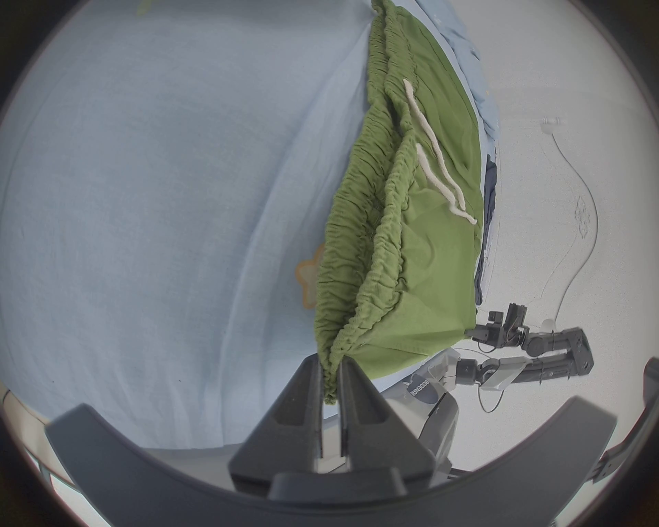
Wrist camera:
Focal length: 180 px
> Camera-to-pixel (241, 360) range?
Looking through the camera, pixel (241, 360) is about 8.3 centimetres away.
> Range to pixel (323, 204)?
The image puts pixel (323, 204) at a depth of 9.8 centimetres.
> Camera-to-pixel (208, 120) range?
From the look of it, pixel (208, 120) is 5.3 centimetres from the camera.
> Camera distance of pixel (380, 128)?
Pixel (380, 128) appears at a camera distance of 9.7 centimetres.
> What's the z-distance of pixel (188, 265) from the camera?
The camera sees pixel (188, 265) at a depth of 6.2 centimetres.
